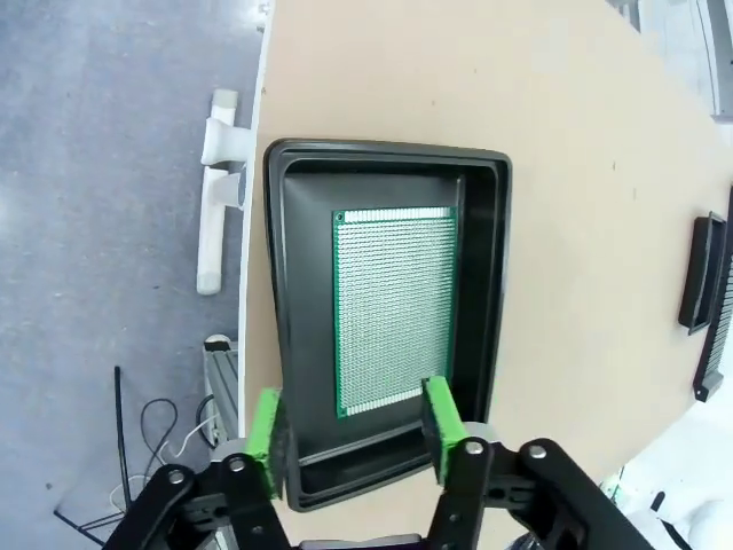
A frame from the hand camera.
<question>Is the BCB near [396, 309] less than 300 mm out from the lens?
A. No
B. Yes</question>
<answer>B. Yes</answer>
<question>Looking at this photo, what's the depth of the point at [73, 496]?
A. 3855 mm
B. 1892 mm
C. 929 mm</question>
<answer>C. 929 mm</answer>
<question>If you stretched a string from the point at [174, 340] straight to the point at [107, 115], how long would it be?
A. 613 mm
B. 1095 mm
C. 343 mm</question>
<answer>A. 613 mm</answer>
<question>Q: distance between the BCB near [396, 309] and the point at [85, 198]?
A. 274 mm
B. 949 mm
C. 415 mm
D. 627 mm</question>
<answer>B. 949 mm</answer>
<question>In this photo, does the point at [174, 340] lie less than 800 mm from the point the shot was taken from?
A. No
B. Yes</question>
<answer>A. No</answer>
